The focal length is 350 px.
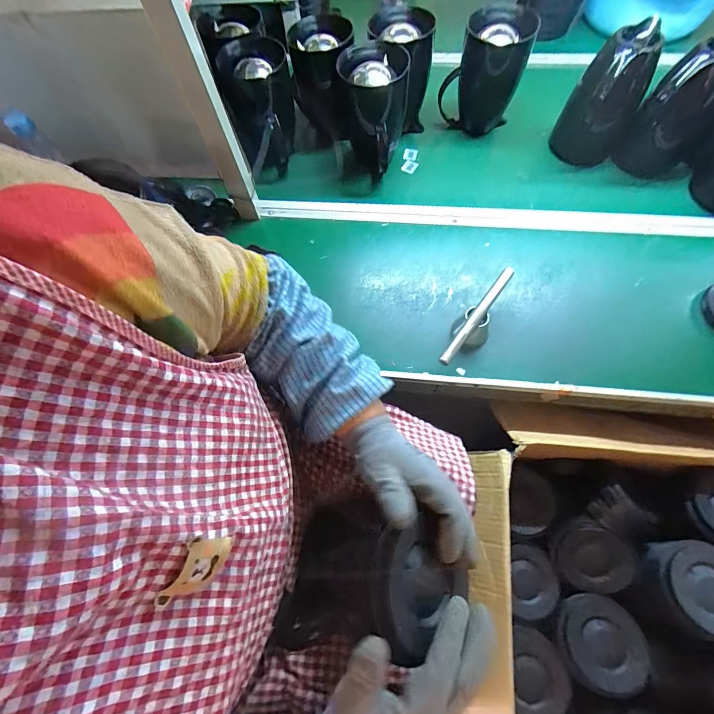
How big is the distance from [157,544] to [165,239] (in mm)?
209

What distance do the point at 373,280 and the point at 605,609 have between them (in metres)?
0.660

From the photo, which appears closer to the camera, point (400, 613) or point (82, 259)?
point (82, 259)

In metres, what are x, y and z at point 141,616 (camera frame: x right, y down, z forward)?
(-0.127, 0.153, 0.206)

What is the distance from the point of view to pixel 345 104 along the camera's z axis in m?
0.701

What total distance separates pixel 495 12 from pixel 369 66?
0.288m

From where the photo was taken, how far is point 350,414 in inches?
13.76

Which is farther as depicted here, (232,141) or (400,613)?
(232,141)

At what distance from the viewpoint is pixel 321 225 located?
2.347 feet

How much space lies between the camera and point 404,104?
2.204ft

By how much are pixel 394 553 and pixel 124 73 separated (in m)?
0.768

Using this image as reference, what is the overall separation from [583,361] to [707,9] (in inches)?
40.60

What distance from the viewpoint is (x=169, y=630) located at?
8.41 inches

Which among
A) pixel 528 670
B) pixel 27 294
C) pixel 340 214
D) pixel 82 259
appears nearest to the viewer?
pixel 27 294

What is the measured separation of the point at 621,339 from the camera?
607mm

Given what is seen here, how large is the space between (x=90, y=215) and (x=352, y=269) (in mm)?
494

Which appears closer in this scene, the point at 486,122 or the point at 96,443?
the point at 96,443

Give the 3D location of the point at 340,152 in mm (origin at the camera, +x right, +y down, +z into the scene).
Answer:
(-40, -489, 835)

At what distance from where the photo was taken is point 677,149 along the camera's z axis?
0.714 m

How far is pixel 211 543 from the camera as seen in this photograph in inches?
8.80

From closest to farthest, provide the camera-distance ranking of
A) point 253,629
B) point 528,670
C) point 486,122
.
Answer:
1. point 253,629
2. point 528,670
3. point 486,122

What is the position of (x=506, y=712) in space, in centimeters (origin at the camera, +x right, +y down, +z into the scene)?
(18.8, 44.6, 43.9)

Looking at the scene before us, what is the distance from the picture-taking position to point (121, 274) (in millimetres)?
213
